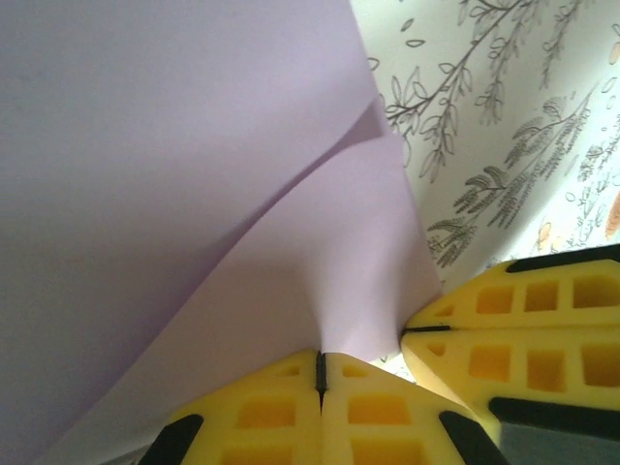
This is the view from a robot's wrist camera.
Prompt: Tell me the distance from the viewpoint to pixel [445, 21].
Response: About 84 mm from the camera.

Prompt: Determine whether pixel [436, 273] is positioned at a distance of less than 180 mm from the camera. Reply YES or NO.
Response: YES

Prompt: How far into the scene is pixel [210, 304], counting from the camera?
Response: Estimated at 71 mm.

